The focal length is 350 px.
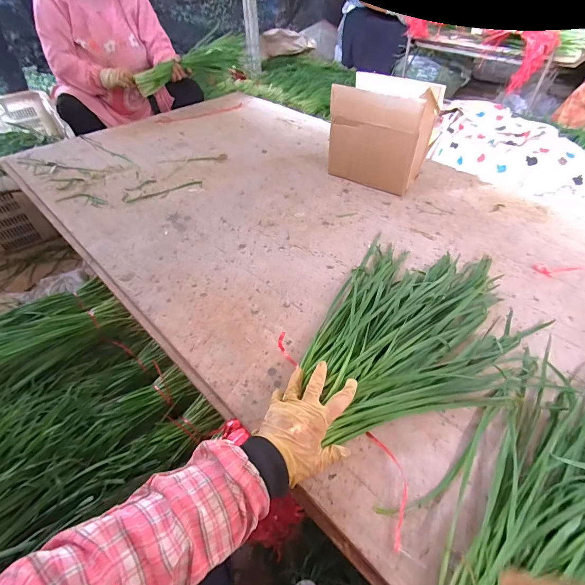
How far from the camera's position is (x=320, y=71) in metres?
2.231

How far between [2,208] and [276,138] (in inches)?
39.61

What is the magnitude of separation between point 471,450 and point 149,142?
1.192m

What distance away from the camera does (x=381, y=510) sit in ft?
1.350

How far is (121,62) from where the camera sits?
1.399 metres

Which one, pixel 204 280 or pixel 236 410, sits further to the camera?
pixel 204 280

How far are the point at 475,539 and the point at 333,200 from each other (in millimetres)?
729

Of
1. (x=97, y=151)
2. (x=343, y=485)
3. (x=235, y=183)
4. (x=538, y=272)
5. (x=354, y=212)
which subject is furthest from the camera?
(x=97, y=151)

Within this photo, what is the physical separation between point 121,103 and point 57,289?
2.908 ft

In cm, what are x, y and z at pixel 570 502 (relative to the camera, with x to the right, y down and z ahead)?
(30.7, 23.2, 38.9)

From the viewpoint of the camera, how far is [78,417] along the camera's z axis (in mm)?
667

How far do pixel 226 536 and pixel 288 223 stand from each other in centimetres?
64.3

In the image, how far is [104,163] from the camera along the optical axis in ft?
3.444

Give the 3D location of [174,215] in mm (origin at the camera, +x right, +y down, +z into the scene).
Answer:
(-290, -190, 865)

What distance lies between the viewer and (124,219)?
855 mm

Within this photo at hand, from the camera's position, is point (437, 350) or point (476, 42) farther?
point (476, 42)

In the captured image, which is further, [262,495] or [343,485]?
[343,485]

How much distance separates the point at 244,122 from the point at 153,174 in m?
0.439

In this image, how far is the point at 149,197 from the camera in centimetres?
92.7

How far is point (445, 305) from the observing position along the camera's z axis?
60.5cm

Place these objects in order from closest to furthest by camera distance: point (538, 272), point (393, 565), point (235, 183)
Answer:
1. point (393, 565)
2. point (538, 272)
3. point (235, 183)

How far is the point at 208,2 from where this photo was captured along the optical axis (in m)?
2.143

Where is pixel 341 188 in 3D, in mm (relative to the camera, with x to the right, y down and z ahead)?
(131, -279, 942)
